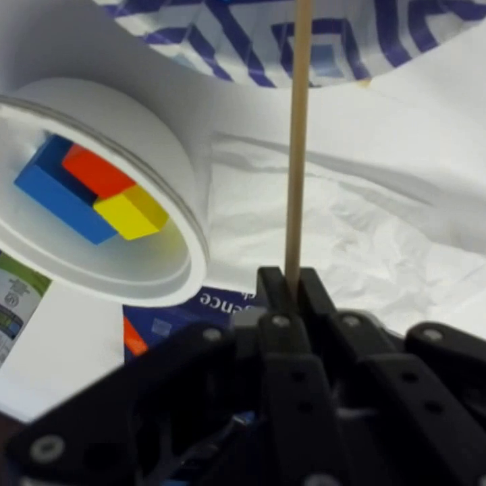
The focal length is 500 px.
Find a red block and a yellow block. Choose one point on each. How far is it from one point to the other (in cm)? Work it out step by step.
Red block: at (102, 177), depth ~ 24.9 cm
Yellow block: at (129, 210), depth ~ 26.1 cm
Offset across the image ~ 2.0 cm
Depth offset = 26.1 - 24.9 = 1.2 cm
Total distance = sqrt(offset across the image**2 + depth offset**2) = sqrt(2.0**2 + 1.2**2) = 2.3 cm
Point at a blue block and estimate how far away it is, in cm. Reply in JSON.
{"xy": [46, 181], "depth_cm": 27.0}
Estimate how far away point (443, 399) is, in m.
0.091
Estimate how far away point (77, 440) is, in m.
0.087
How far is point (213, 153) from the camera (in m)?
0.259
